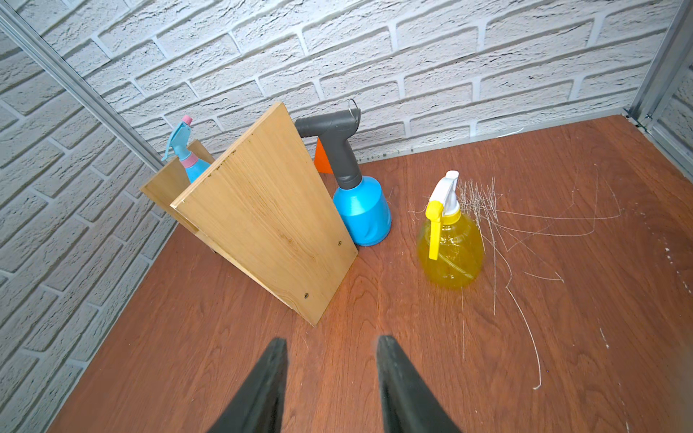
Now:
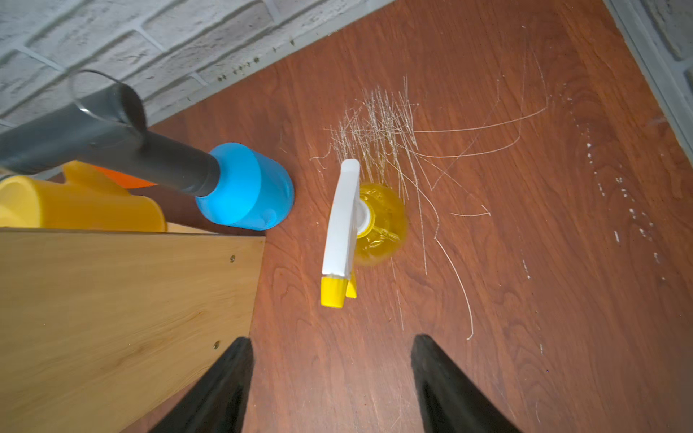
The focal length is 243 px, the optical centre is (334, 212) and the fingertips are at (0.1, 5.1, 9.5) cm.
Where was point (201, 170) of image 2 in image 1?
[354, 172]
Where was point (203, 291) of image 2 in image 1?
[320, 245]
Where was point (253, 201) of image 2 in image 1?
[369, 208]
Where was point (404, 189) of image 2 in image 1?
[482, 246]
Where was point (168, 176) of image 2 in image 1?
[345, 163]
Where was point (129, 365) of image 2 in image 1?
[282, 244]
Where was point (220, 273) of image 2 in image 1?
[331, 245]
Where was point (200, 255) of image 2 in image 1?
[330, 220]
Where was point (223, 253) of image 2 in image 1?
[338, 234]
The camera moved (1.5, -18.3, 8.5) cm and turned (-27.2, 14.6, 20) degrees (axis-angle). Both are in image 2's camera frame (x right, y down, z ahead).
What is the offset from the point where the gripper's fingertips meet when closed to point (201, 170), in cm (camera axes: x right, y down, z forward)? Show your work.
Match in image 1: (354, 172)
Lens distortion: small
Without the rotation = (354, 172) rotated by (27.2, -14.6, -20) degrees = (246, 38)
Disparity in y = 38 - 170 = -132 px
Pixels from centre = 38 - 212 = -174 px
Depth = (focal length * move down - pixels from centre * move ahead) / disparity = (243 * (-18.3) - (-174) * 8.5) / (-132) = (-4446.9 - (-1479)) / (-132) = -2967.9 / (-132) = 22.5 cm
Right of the camera ~ -12.3 cm
Down from the camera ~ -3.6 cm
From the fingertips = (right, down, depth) - fingertips = (-12.3, -3.6, 22.5) - (0.1, 5.1, 9.5) = (-12.4, -8.7, 13.0) cm
Between the fingers? no
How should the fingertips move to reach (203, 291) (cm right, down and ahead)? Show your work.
Match in image 1: (320, 245)
Lens distortion: small
Without the rotation = (320, 245) rotated by (27.2, -14.6, -20) degrees = (245, 142)
Disparity in y = 142 - 291 = -149 px
Pixels from centre = 142 - 212 = -70 px
Depth = (focal length * move down - pixels from centre * move ahead) / disparity = (243 * (-18.3) - (-70) * 8.5) / (-149) = (-4446.9 - (-595)) / (-149) = -3851.9 / (-149) = 25.9 cm
Right of the camera ~ -14.0 cm
Down from the camera ~ 7.8 cm
From the fingertips = (right, down, depth) - fingertips = (-14.0, 7.8, 25.9) - (0.1, 5.1, 9.5) = (-14.1, 2.7, 16.4) cm
Between the fingers? no
